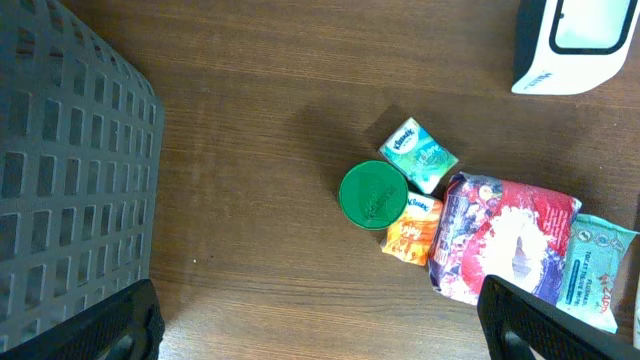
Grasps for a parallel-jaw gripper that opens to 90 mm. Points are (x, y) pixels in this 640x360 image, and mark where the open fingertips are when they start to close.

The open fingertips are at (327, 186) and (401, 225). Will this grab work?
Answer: Yes

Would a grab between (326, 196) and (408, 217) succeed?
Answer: Yes

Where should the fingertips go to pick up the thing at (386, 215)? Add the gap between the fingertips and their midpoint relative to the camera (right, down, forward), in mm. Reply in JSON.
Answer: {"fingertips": [[363, 235], [377, 153]], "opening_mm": 86, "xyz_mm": [50, 14, 338]}

